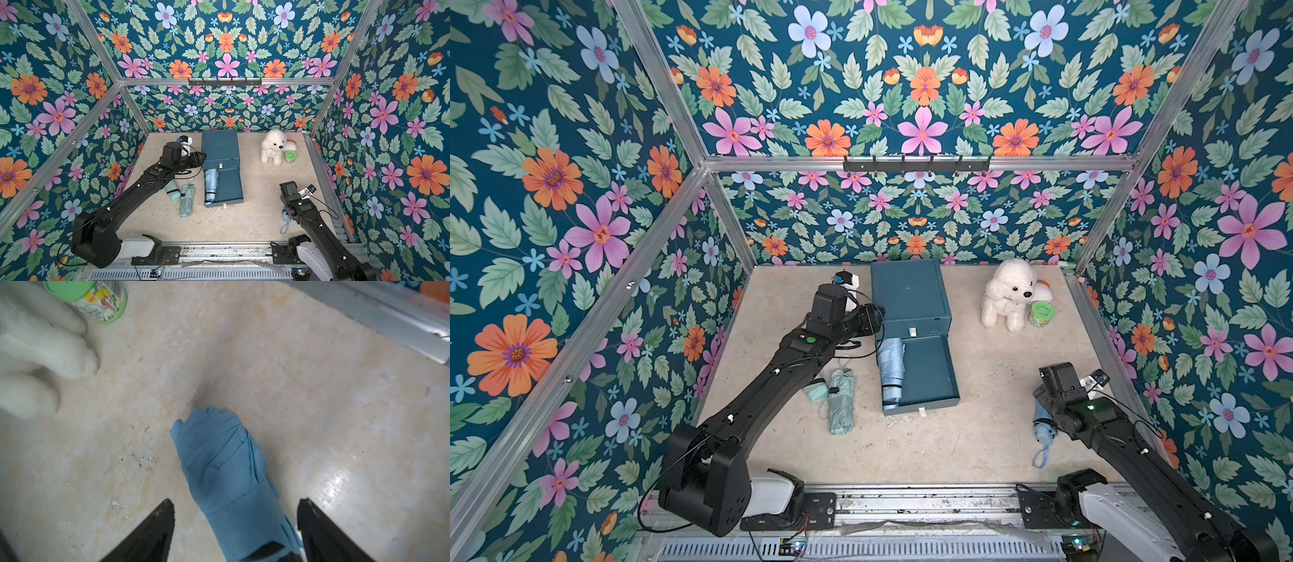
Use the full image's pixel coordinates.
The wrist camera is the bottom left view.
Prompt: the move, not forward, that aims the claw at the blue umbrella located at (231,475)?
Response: right: 0.0 cm, up: 0.2 cm

